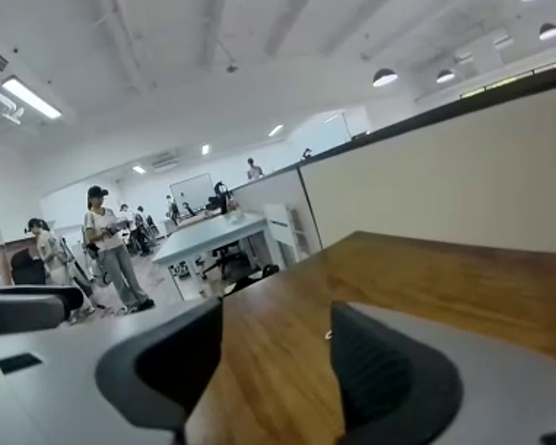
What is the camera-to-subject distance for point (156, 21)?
6.413 ft

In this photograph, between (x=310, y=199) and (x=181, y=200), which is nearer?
(x=310, y=199)

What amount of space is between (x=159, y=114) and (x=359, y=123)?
4.62 meters

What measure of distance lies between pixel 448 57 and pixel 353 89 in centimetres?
285.5

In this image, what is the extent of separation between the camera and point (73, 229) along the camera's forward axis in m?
3.37

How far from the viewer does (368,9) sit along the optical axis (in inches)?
107.49

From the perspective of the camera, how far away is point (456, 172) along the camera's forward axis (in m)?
0.35

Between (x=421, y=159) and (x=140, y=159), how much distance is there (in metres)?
4.12

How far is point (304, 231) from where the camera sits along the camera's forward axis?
109.5cm

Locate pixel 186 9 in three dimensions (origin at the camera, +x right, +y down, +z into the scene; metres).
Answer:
(-1.249, -2.800, 1.981)

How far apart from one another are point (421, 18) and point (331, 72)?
2.29m

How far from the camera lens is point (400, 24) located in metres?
3.11

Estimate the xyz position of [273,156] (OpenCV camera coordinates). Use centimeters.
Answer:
(-10.8, -162.7, 526.4)

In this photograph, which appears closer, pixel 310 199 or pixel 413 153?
pixel 413 153

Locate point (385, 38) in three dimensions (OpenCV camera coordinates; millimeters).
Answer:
(2438, -3984, 3543)

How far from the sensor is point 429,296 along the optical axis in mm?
307

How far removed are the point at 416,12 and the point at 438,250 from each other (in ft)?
17.53

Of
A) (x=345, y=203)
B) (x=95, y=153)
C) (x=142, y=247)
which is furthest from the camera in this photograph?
(x=142, y=247)

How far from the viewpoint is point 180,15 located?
203.6cm

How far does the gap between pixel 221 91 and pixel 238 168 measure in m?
1.93

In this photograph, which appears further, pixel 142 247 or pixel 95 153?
pixel 142 247

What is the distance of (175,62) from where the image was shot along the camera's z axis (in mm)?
2939

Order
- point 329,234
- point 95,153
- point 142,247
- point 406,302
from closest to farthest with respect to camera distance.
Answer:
point 406,302, point 329,234, point 95,153, point 142,247
